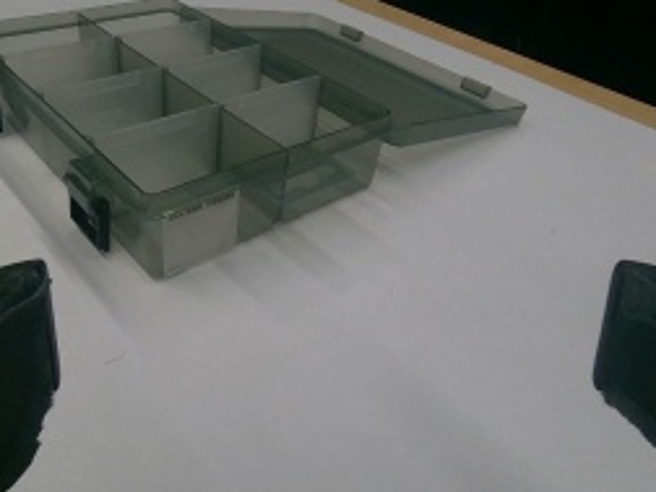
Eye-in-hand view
point (605, 467) camera depth:
18 centimetres.
viewer distance to point (58, 134):
23 centimetres.
nearer the camera, point (524, 394) or point (589, 118):
Point (524, 394).
